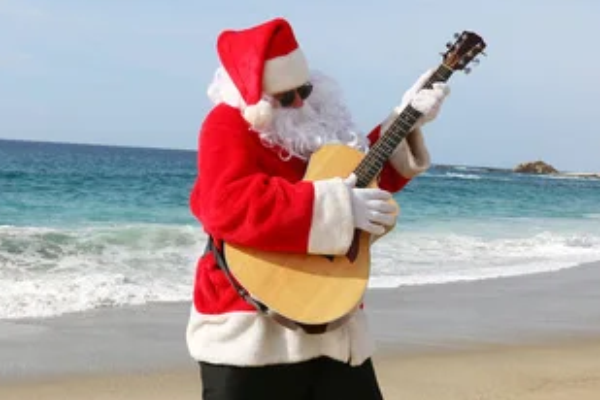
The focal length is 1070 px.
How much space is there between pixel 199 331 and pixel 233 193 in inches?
16.2

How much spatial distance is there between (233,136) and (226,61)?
0.80 ft

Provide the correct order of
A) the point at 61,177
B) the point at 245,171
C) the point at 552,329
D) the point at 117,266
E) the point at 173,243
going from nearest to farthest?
1. the point at 245,171
2. the point at 552,329
3. the point at 117,266
4. the point at 173,243
5. the point at 61,177

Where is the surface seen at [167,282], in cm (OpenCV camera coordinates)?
(-130, 82, 1061)

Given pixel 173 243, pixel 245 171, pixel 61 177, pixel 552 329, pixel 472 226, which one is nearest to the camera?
pixel 245 171

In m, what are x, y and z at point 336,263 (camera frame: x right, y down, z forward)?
(0.10, 0.16, 2.76)

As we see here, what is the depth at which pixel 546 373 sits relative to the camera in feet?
20.9

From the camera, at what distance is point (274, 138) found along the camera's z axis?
281 centimetres

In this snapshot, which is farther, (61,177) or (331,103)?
(61,177)

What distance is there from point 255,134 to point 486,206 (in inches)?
1230

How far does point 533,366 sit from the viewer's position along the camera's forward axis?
662 centimetres

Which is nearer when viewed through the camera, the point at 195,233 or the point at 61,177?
the point at 195,233

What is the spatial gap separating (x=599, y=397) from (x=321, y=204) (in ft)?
11.7

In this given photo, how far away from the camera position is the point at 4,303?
28.3 ft

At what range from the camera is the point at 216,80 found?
2.91 meters

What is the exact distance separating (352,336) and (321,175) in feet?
1.42

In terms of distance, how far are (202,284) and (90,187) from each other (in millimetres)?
32298

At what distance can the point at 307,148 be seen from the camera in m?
2.84

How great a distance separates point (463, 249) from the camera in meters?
16.3

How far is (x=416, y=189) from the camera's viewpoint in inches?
1716

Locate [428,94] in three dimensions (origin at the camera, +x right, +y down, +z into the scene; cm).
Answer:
(34, -28, 289)

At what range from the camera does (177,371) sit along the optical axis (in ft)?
20.4

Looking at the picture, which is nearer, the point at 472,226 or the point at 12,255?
the point at 12,255
